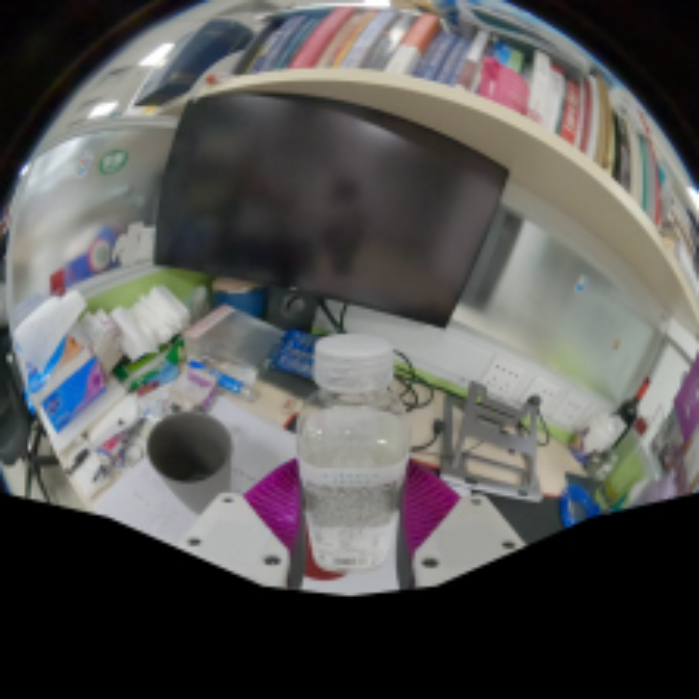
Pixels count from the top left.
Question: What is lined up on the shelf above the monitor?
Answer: A row of books

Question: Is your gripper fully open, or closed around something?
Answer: Closed around something

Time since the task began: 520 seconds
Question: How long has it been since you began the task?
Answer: It has been 520 seconds since I began the task.

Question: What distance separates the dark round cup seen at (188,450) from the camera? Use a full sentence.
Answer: The depth of the dark round cup seen at (188,450) is 307 millimeters.

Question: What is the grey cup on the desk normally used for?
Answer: Holding drinks

